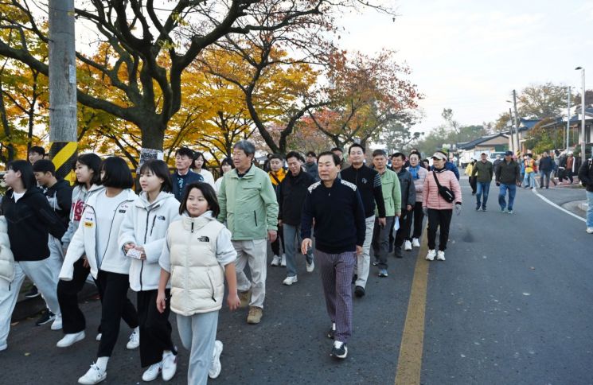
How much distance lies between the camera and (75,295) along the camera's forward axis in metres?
3.62

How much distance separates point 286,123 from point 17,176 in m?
15.7

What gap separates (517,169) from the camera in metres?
11.4

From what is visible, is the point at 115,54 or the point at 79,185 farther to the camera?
the point at 115,54

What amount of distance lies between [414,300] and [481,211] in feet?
28.3

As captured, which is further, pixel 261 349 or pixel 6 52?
pixel 6 52

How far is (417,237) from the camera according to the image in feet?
26.1

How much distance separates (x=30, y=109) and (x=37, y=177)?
25.0ft

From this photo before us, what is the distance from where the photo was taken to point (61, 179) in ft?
15.1

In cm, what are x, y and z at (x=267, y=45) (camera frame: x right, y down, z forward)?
(-95, -487, 1305)

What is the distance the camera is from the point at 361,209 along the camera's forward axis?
374 centimetres

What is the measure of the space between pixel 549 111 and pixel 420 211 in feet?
201

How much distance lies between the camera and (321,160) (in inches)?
143

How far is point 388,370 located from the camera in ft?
10.4

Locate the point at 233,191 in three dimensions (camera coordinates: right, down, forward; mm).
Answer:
(-711, -14, 4457)

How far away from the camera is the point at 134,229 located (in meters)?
3.17

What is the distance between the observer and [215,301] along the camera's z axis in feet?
9.17

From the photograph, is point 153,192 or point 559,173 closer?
point 153,192

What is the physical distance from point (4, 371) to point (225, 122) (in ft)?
50.1

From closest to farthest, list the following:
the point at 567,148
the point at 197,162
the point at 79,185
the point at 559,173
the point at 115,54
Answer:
the point at 79,185 < the point at 197,162 < the point at 115,54 < the point at 559,173 < the point at 567,148

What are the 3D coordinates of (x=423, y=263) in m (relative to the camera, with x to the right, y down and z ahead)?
(2.08, 1.16, 6.44)

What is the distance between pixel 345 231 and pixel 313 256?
3472 millimetres

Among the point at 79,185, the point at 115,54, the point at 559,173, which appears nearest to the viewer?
the point at 79,185
